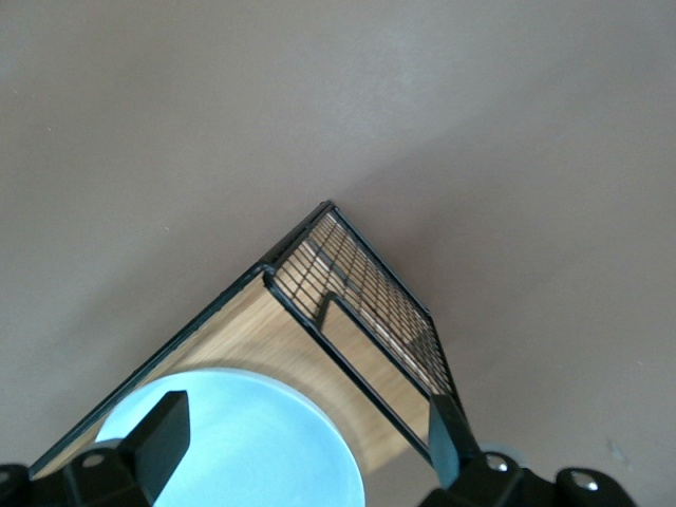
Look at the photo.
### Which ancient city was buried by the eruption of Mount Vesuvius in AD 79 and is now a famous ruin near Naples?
The city was Pompeii.

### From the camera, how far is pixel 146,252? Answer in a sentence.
It's about 16.6 in away.

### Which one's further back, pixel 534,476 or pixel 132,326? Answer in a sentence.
It would be pixel 132,326.

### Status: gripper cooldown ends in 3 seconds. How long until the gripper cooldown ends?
3 seconds

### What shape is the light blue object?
The light blue object is round.

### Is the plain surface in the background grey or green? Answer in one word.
Grey

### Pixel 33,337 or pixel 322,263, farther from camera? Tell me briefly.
Pixel 33,337, I'd say.

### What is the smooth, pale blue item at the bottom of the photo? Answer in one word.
Plate

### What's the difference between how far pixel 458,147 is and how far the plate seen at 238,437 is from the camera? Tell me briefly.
4.1 in more distance.

